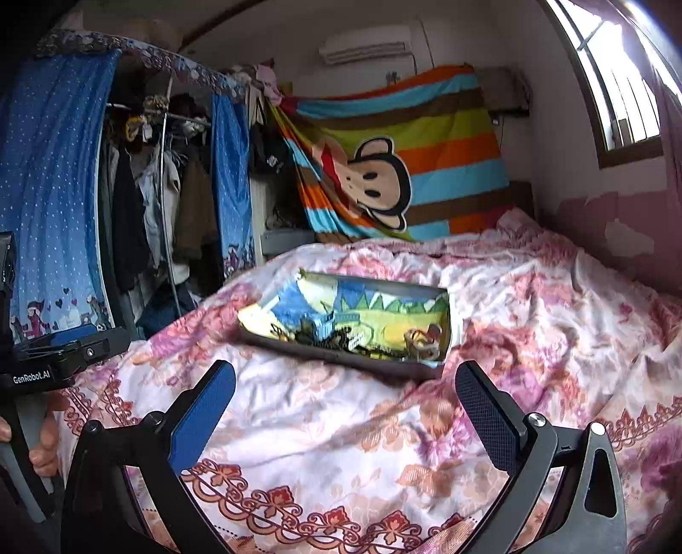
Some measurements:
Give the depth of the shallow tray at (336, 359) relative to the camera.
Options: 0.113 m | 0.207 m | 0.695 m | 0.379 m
0.379 m
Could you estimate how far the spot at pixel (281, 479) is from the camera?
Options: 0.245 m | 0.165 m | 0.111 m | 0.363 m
0.165 m
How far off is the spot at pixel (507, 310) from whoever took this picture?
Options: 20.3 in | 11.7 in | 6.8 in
20.3 in
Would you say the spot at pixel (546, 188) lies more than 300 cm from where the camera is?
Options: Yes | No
No
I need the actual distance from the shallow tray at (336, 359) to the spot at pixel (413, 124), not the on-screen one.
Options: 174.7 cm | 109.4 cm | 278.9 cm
174.7 cm
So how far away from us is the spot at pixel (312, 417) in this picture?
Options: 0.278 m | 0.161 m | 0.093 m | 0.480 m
0.278 m
